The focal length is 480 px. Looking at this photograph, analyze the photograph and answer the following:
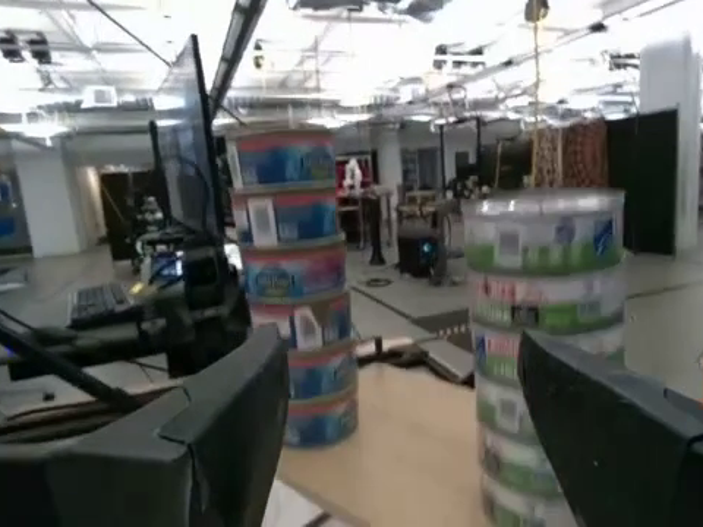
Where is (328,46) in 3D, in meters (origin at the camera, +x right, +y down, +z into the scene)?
(-0.238, -2.329, 5.093)

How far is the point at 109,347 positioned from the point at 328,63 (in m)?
4.646

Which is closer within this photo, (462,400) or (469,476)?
(469,476)

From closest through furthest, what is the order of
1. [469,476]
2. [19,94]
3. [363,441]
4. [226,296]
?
[469,476], [363,441], [226,296], [19,94]

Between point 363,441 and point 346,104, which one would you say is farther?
point 346,104

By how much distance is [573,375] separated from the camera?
8.2 cm

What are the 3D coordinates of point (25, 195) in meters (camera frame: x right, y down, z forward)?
(-2.940, -0.615, 4.319)

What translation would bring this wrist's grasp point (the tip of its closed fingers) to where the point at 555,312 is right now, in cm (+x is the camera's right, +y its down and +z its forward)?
(8.9, 0.5, 12.5)

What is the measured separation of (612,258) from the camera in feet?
0.774

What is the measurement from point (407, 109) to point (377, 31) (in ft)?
2.862

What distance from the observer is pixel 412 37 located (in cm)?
514.6

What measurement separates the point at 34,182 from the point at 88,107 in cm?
83.6

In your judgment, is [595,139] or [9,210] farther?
[595,139]

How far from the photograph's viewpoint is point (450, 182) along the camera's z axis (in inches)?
205.61

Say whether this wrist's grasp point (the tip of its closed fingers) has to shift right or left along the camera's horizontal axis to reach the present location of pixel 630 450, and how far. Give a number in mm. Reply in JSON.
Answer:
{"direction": "right", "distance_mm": 28}

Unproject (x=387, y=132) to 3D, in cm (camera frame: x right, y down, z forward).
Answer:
(40.4, -145.6, 528.5)

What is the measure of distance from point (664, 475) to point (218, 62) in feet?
16.371

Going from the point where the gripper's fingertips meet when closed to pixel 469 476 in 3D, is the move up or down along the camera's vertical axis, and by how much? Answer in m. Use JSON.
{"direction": "down", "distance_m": 0.133}

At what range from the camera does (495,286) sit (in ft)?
0.822

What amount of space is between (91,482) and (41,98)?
528.3 centimetres

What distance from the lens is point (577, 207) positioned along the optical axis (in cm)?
22.9

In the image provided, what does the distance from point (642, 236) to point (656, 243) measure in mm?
176

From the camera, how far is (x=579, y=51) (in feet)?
17.368

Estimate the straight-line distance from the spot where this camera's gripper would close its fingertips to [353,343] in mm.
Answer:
288

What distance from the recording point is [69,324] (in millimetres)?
1275

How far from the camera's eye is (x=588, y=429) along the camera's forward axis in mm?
79

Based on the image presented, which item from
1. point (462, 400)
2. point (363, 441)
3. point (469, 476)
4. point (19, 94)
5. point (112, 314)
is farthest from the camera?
point (19, 94)
